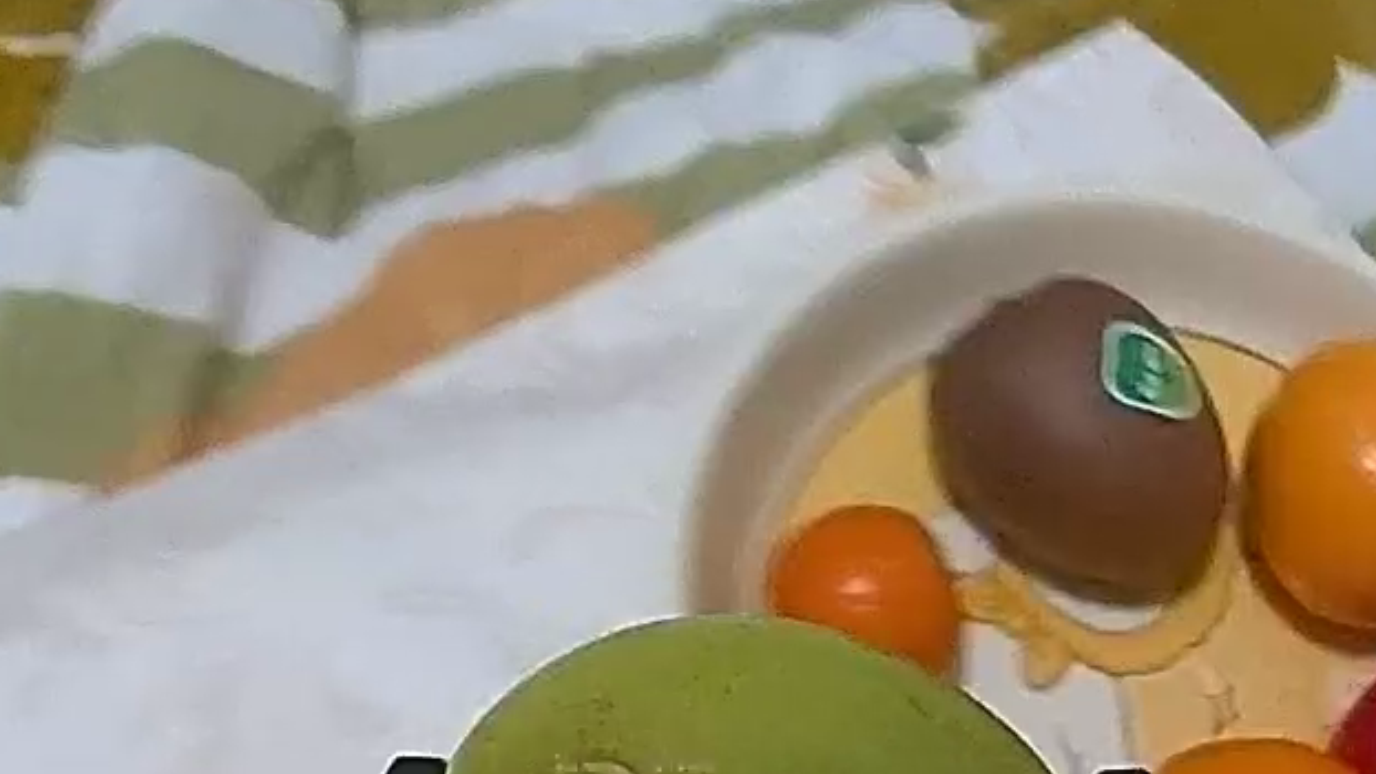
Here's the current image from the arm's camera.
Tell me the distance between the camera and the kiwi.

24.3 cm.

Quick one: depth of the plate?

Estimated at 26.6 cm.

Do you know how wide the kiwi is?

5.1 cm or so.

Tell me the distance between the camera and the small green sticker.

I'd estimate 24.6 cm.

